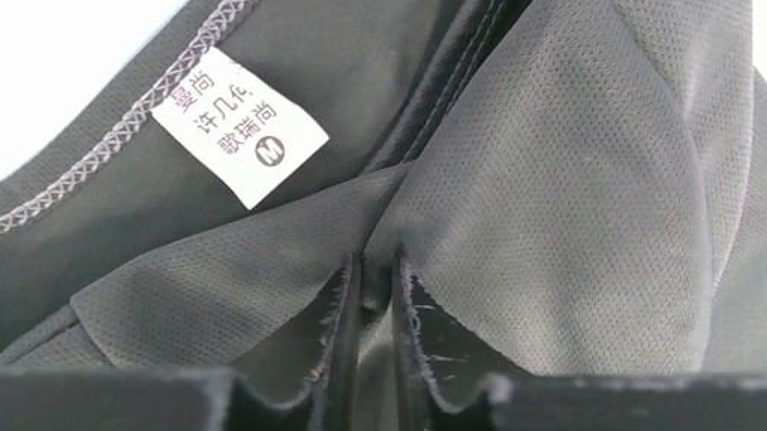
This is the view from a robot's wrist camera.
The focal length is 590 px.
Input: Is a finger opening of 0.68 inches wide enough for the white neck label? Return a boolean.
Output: false
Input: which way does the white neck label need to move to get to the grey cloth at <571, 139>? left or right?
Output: right
